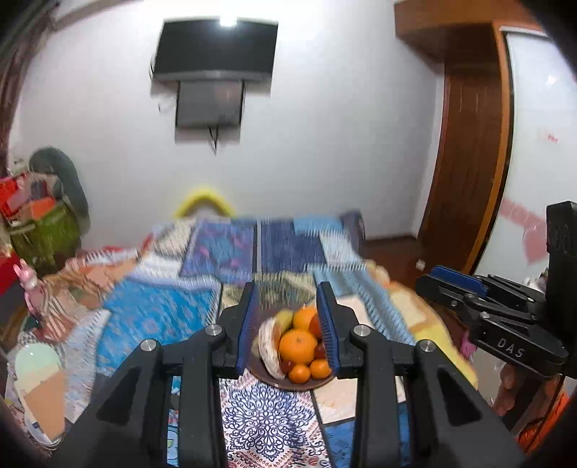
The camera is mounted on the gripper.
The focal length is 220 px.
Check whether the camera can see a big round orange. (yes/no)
Yes

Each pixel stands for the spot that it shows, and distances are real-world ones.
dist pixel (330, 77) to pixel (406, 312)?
The real-world distance between pixel (330, 77) and pixel (406, 312) is approximately 1508mm.

